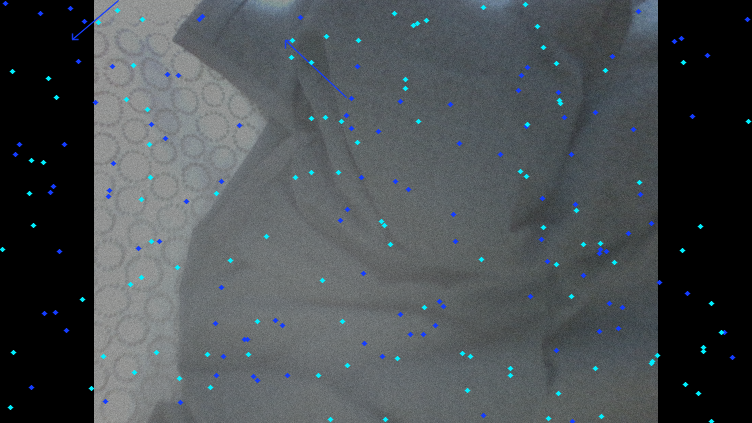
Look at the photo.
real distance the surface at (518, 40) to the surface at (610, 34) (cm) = 4.4
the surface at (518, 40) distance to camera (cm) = 36.3
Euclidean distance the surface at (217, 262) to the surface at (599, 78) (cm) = 18.9
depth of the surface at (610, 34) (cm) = 37.5
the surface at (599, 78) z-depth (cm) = 37.3
